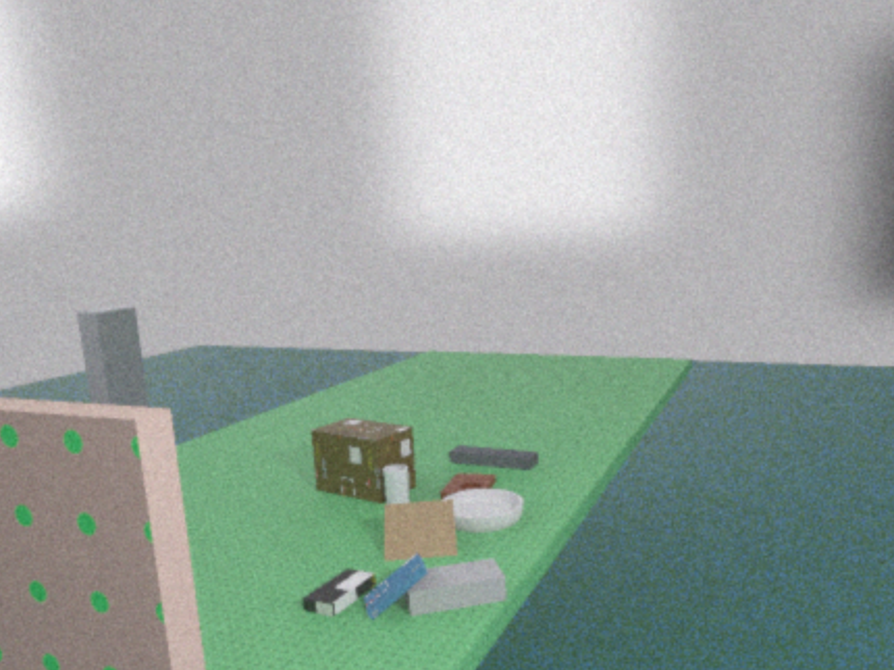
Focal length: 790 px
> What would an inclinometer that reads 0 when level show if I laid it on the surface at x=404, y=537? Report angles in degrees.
37°
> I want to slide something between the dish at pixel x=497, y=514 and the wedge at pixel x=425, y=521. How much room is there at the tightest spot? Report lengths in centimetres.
1 centimetre
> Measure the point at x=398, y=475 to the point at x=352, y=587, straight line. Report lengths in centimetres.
27 centimetres
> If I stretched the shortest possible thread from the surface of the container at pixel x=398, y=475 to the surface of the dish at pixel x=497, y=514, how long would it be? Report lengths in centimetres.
6 centimetres
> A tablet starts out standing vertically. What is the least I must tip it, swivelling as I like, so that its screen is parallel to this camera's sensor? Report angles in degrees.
8°
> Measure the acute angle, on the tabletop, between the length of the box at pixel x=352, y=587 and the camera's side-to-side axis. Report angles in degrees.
61°
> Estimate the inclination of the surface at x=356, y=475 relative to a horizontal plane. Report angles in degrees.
90°
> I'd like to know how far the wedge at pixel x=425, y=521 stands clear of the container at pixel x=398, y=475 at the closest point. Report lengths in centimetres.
11 centimetres
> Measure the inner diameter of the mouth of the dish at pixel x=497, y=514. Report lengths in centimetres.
10 centimetres
